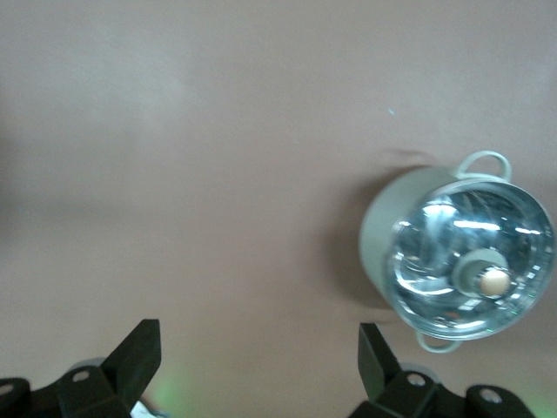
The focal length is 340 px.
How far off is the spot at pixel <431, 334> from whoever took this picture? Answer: 48.7cm
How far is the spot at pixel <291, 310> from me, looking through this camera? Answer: 62.1cm
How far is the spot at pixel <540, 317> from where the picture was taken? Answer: 64.4cm
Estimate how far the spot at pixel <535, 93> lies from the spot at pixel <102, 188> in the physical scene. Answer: 73.0cm
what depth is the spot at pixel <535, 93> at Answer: 54.7cm
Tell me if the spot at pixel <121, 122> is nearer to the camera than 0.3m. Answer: No
